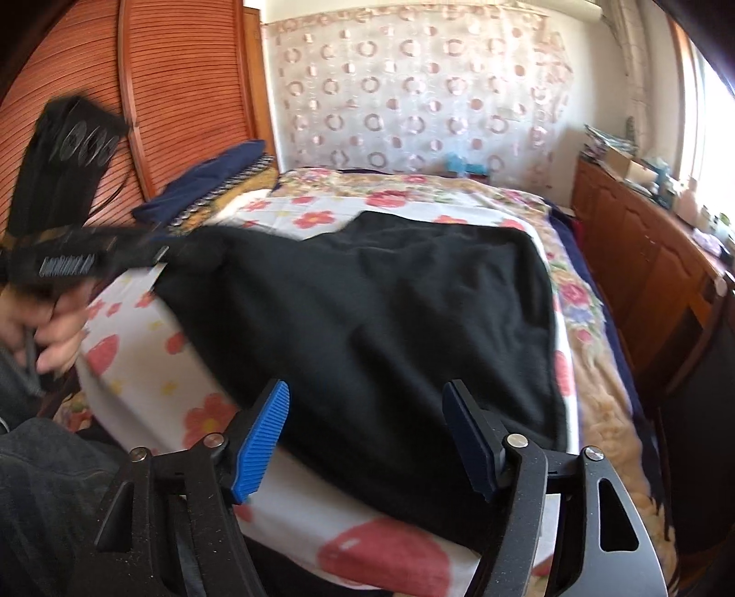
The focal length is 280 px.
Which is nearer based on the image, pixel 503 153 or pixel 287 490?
pixel 287 490

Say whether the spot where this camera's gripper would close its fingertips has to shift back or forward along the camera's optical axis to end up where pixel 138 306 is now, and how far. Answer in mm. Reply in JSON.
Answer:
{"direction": "forward", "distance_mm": 156}

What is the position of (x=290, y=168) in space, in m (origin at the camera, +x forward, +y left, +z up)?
(2.268, 0.692, 1.318)

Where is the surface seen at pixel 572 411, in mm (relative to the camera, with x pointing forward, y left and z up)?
(142, -133, -63)

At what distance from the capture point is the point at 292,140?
6.824 feet

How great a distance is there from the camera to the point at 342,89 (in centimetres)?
165.9

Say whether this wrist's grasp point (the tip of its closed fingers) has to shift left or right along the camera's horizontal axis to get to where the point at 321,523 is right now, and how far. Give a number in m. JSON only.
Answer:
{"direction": "left", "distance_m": 0.023}

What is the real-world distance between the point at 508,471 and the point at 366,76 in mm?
2320

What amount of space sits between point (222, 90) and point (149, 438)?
142.9 centimetres

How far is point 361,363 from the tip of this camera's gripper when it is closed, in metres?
0.020

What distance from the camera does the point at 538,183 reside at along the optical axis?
1673 millimetres

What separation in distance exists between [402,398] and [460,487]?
53 mm

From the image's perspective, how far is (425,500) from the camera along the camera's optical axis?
0.110 m

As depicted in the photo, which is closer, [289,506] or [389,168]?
[289,506]

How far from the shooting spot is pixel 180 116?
745 millimetres

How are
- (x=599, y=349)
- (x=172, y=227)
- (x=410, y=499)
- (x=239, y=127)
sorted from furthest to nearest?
1. (x=239, y=127)
2. (x=599, y=349)
3. (x=172, y=227)
4. (x=410, y=499)

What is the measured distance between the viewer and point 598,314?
56.0cm

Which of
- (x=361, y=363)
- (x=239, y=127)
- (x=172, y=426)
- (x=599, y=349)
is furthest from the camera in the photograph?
(x=239, y=127)

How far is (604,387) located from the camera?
407 millimetres

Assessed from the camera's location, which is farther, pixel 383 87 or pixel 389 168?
pixel 389 168

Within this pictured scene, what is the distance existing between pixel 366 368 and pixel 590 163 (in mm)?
2169

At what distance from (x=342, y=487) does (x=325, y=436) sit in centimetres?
2.9

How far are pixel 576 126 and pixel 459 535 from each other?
2382 mm

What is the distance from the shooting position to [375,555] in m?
0.099

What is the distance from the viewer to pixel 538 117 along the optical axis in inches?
53.25

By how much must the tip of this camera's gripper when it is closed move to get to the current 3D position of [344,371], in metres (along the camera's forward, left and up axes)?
(0.011, 0.012, 0.008)

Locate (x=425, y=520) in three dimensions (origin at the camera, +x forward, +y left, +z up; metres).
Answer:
(0.106, -0.027, -0.096)
